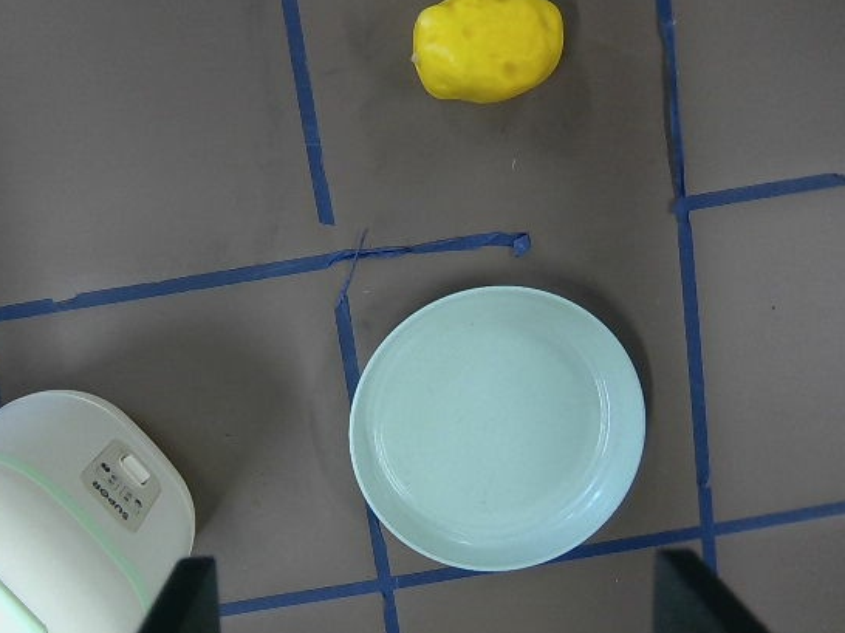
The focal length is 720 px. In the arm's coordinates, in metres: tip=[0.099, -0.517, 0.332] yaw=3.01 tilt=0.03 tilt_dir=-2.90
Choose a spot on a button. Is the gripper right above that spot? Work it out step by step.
Button: at (135, 471)
Spot straight below the gripper: (383, 349)
Error right in the image: about -0.149 m
Error up in the image: about -0.060 m
Image right, in the arm's axes = (cos(yaw), sin(yaw)) = (cos(3.01), sin(3.01)) = (-0.991, 0.131)
Image up, in the arm's axes = (-sin(yaw), cos(yaw)) = (-0.131, -0.991)
Move = error right * image right + error up * image up = -0.149 * (-0.991, 0.131) + (-0.060) * (-0.131, -0.991) = (0.156, 0.040) m
New position = tip + move = (0.099, -0.517) + (0.156, 0.040) = (0.255, -0.477) m
Length of the move = sqrt(0.156^2 + 0.040^2) = 0.161 m
Lined up (within 0.02 m)? 0.161 >= 0.02, so no
